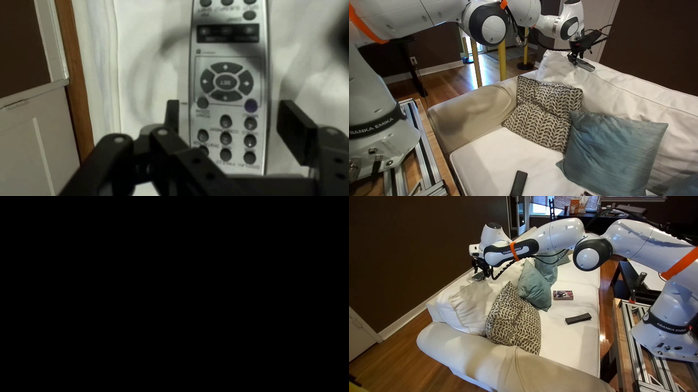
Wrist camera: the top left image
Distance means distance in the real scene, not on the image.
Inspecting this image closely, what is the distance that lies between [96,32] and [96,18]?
0.012 metres

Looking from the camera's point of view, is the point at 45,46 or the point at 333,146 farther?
the point at 45,46

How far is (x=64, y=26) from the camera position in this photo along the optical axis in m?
1.544

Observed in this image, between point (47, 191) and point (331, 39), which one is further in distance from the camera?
point (47, 191)

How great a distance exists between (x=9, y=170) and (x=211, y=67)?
1.674 m

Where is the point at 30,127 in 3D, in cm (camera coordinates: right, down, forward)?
(-82.4, 17.0, 156.5)

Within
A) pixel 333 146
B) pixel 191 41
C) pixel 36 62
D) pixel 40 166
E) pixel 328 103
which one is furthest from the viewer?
pixel 40 166

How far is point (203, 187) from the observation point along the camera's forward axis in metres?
0.082

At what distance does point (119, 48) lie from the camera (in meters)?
0.203

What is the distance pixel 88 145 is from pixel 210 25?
6.075ft

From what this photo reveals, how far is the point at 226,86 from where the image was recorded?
0.154 meters

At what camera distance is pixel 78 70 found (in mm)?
1632

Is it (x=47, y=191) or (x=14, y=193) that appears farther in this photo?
(x=47, y=191)

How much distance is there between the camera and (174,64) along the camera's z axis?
7.48 inches

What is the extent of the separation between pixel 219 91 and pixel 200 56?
0.076 feet

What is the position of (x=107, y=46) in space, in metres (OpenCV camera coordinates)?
(-0.051, -0.040, 0.207)

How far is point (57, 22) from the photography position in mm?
1555

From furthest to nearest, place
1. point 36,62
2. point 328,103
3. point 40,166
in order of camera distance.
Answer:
point 40,166 → point 36,62 → point 328,103

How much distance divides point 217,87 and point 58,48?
164.4 cm

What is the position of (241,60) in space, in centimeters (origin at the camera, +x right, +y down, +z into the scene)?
(3.8, -2.1, 15.0)

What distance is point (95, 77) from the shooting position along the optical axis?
13.25 inches

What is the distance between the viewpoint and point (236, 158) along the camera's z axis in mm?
162

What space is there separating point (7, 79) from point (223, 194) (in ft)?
5.208
